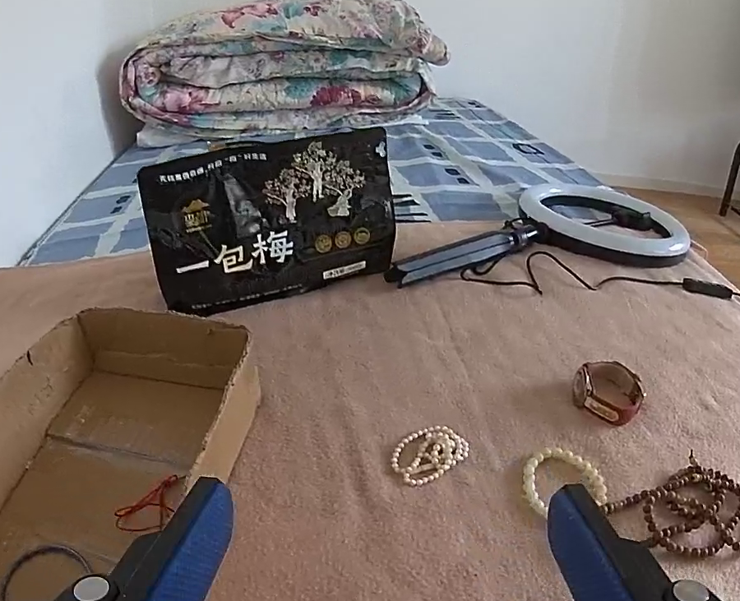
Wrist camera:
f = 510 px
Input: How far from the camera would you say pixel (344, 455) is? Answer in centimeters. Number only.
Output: 32.2
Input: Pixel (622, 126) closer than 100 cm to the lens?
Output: No
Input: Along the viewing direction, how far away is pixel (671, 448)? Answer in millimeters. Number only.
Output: 317
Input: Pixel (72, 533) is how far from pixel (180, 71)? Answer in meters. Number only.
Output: 1.001
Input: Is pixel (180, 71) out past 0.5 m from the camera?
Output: Yes
